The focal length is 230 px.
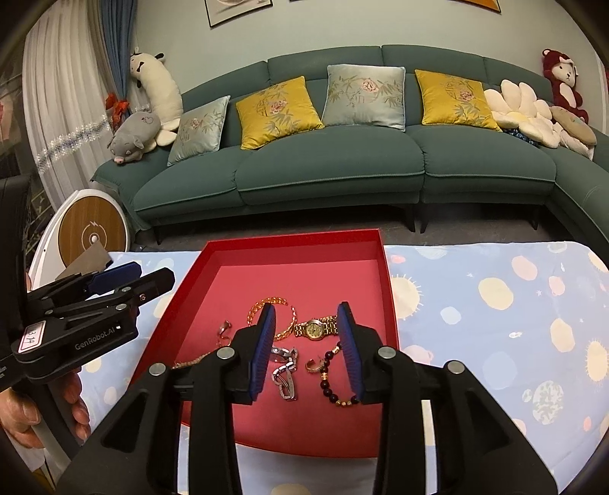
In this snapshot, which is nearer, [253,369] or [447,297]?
[253,369]

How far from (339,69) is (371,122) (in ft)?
1.233

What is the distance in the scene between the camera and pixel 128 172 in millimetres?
1012

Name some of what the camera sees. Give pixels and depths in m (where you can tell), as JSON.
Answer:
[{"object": "red tray", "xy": [289, 244], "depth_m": 0.304}, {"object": "bead bracelet", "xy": [327, 392]}, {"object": "gold watch", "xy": [316, 328], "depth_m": 0.225}, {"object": "gold ring", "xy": [315, 366]}]

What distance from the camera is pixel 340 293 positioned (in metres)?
0.268

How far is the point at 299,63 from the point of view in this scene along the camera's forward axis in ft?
3.561

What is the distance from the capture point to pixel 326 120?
1061mm

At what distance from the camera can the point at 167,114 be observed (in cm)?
131.6

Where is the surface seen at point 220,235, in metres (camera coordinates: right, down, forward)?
(-0.456, -0.061, 1.215)

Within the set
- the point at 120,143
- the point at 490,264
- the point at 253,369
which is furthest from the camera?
the point at 120,143

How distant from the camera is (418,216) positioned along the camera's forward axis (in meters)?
0.935

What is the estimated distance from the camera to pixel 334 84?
0.996m

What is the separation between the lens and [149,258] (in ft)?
1.375

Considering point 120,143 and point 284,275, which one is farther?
point 120,143

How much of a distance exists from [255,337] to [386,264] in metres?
0.172

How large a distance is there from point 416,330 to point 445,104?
44.24 inches

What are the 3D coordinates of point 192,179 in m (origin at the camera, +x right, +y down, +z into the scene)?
(-0.497, -0.301, 0.924)

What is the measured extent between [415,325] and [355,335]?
0.159 meters
